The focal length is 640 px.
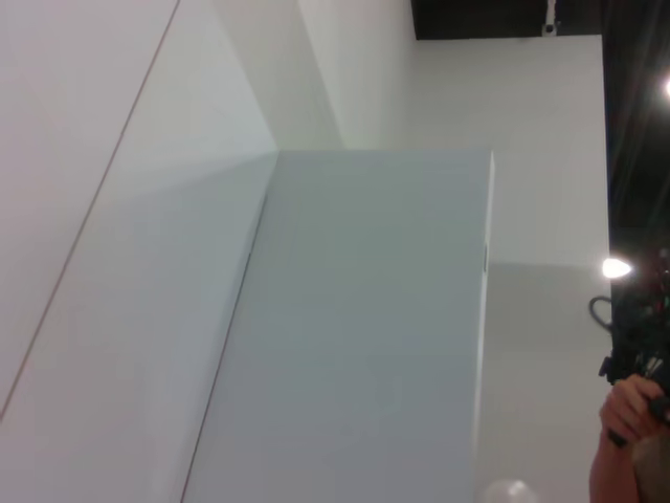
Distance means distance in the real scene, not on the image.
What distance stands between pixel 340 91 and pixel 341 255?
75.9 cm

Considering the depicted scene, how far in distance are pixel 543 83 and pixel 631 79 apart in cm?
129.2

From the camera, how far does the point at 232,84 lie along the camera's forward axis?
98.2 centimetres

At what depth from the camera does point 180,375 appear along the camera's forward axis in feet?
2.767

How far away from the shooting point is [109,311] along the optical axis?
0.694 metres

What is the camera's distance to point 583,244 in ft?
6.630

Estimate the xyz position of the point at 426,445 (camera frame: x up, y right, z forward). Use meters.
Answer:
(-0.247, 0.127, 0.828)

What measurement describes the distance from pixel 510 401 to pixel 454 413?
1.068 meters

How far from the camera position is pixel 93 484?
678 mm

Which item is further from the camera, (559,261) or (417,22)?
(417,22)

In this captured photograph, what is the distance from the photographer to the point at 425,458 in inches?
32.26

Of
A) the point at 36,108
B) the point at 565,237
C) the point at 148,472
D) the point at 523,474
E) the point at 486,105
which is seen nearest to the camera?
the point at 36,108

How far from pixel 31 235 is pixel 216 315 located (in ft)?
1.253

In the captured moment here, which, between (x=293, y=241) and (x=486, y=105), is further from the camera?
(x=486, y=105)

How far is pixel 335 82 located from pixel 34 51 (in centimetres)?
107.5

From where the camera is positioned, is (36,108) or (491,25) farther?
(491,25)

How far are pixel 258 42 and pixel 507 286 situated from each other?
1.226 m

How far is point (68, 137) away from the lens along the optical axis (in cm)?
62.7

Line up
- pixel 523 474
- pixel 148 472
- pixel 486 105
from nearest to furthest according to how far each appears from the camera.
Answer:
pixel 148 472 → pixel 523 474 → pixel 486 105

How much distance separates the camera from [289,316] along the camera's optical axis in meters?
0.965

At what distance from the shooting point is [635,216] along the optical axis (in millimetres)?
4285

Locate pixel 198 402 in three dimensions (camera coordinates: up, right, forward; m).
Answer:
(-0.207, -0.181, 0.892)

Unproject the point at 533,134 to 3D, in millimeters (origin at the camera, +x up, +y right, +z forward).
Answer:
(426, 729, 2279)
